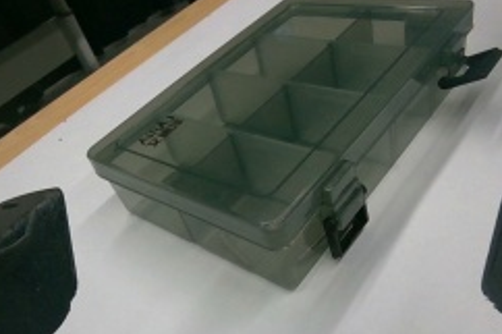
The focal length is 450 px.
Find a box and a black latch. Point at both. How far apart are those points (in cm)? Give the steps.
Box: at (247, 160), depth ≈ 20.7 cm
Black latch: at (345, 214), depth ≈ 19.4 cm
Difference across the image ≈ 4.9 cm
Depth difference = 20.7 − 19.4 = 1.3 cm
Total distance = √(difference across the image² + depth difference²) = √(4.9² + 1.3²) = 5.1 cm
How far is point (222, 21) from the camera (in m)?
0.461
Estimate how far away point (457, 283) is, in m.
0.187
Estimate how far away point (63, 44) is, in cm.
175.9
